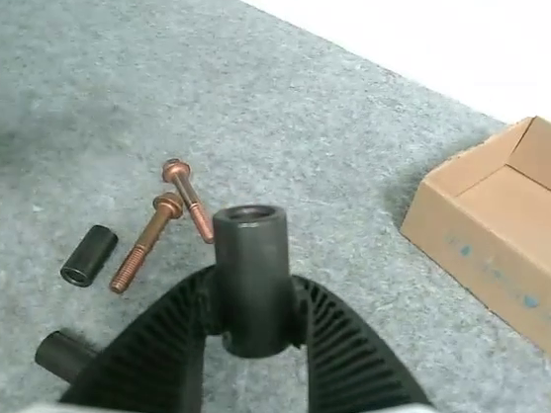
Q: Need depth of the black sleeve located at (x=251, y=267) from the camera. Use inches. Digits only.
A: 4.4
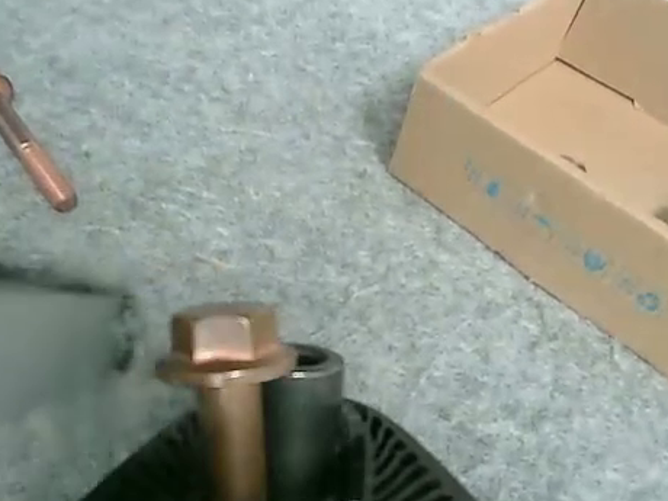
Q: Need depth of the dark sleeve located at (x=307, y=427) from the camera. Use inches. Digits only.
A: 4.3
